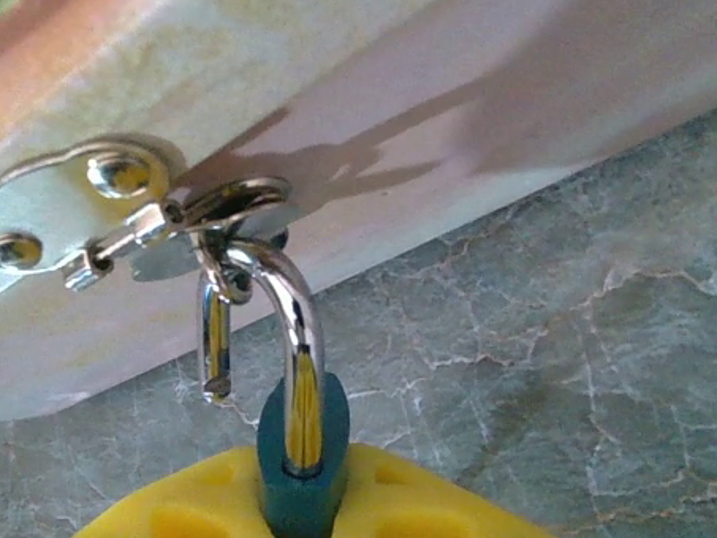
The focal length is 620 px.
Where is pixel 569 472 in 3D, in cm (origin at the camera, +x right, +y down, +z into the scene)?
(3.8, 3.7, 11.5)

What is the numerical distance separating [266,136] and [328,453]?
38 mm

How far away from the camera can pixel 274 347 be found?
0.145 m

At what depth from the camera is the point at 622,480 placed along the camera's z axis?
11.2cm

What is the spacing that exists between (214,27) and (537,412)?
0.097m

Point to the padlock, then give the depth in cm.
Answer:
(303,467), 7.0 cm

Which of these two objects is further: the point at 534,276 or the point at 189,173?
the point at 534,276

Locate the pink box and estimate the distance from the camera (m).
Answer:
(274, 16), 0.045 m

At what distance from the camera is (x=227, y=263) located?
0.217 ft

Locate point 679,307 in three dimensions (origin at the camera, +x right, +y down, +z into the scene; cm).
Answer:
(5.4, 0.6, 10.9)

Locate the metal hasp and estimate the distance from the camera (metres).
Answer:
(60, 214), 0.056 metres

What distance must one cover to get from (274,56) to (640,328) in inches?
3.46

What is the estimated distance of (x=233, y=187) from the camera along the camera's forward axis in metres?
0.066

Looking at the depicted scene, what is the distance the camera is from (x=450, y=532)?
70mm

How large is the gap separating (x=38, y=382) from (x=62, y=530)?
2.96 inches

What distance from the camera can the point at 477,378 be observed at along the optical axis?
12.4 centimetres

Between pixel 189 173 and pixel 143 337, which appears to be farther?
pixel 143 337

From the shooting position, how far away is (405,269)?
131 millimetres

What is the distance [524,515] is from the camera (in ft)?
0.388

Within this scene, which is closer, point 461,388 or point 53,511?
point 461,388

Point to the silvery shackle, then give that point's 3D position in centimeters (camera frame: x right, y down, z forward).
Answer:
(293, 301), at (-0.7, 0.3, 6.6)
